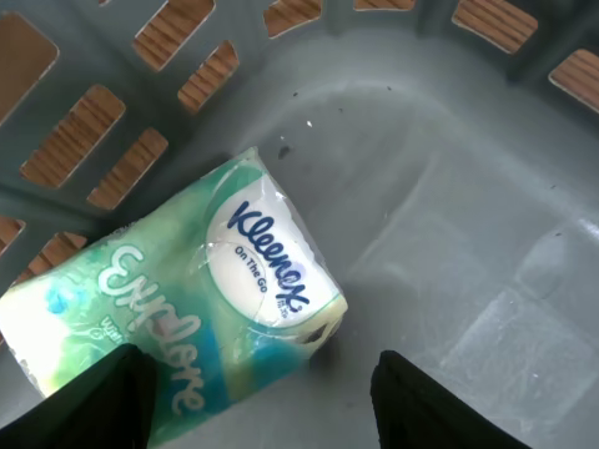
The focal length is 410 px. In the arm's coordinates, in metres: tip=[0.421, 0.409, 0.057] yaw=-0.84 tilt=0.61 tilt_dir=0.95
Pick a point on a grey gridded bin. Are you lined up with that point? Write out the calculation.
Grey gridded bin: at (471, 195)
Going straight down, the gripper lands at: (258, 366)
Offset right in the image ≈ 0.060 m
Offset up in the image ≈ 0.047 m
Image right, in the arm's axes = (cos(yaw), sin(yaw)) = (cos(-0.84), sin(-0.84)) = (0.667, -0.745)
Image up, in the arm's axes = (-sin(yaw), cos(yaw)) = (0.745, 0.667)
Move = offset right × image right + offset up × image up = 0.060 × (0.667, -0.745) + 0.047 × (0.745, 0.667) = (0.075, -0.013) m
New position = tip + move = (0.421, 0.409) + (0.075, -0.013) = (0.496, 0.396) m
Length of the move = √(0.075² + (-0.013)²) = 0.076 m
Lined up (within 0.02 m)? 0.076 ≥ 0.02, so no
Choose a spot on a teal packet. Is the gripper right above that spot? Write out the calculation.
Teal packet: at (204, 286)
Going straight down, the gripper lands at: (258, 366)
Offset right in the image ≈ -0.014 m
Offset up in the image ≈ 0.019 m
Image right, in the arm's axes = (cos(yaw), sin(yaw)) = (cos(-0.84), sin(-0.84)) = (0.667, -0.745)
Image up, in the arm's axes = (-sin(yaw), cos(yaw)) = (0.745, 0.667)
Move = offset right × image right + offset up × image up = -0.014 × (0.667, -0.745) + 0.019 × (0.745, 0.667) = (0.005, 0.023) m
New position = tip + move = (0.421, 0.409) + (0.005, 0.023) = (0.426, 0.432) m
Length of the move = √(0.005² + 0.023²) = 0.024 m
Lined up (within 0.02 m)? 0.024 ≥ 0.02, so no
